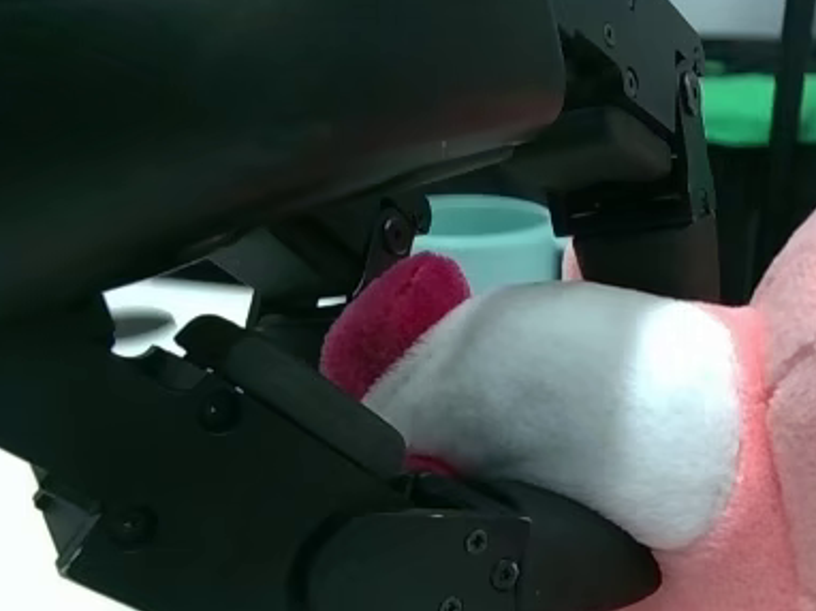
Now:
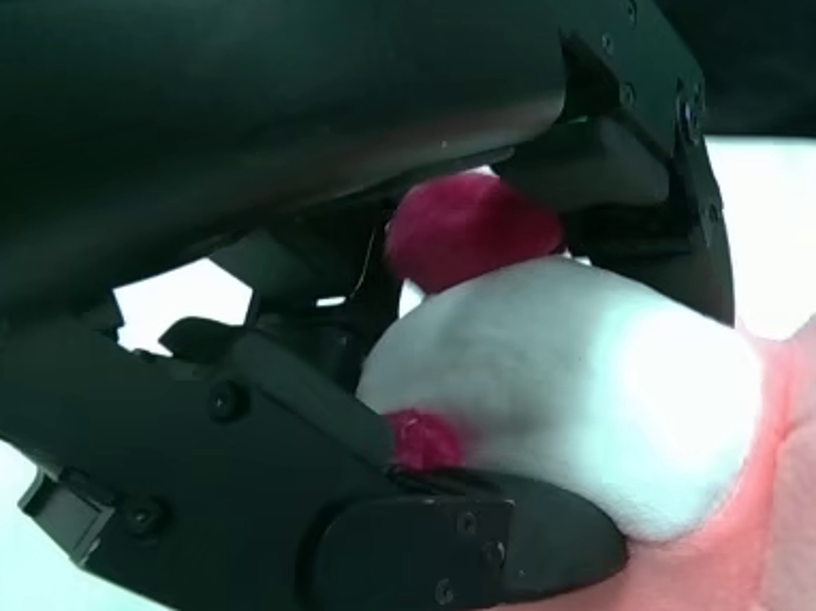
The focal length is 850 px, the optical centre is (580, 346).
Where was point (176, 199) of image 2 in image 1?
on the gripper
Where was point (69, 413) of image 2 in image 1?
on the gripper
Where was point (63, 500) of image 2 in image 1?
on the gripper
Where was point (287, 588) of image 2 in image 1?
on the gripper
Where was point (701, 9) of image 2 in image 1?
out of view
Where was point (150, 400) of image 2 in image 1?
on the gripper
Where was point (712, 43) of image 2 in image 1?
out of view
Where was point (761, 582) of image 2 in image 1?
moved
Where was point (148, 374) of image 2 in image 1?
on the gripper
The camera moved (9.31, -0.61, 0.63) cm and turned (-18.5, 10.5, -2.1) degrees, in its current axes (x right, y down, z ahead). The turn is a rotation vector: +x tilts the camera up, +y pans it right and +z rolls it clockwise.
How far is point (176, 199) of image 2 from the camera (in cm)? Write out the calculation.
Match in image 1: it moves with the camera, so can't triangulate
Estimated depth ≈ 6.3 cm
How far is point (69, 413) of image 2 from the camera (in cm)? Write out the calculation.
Match in image 1: it moves with the camera, so can't triangulate
Estimated depth ≈ 7.5 cm
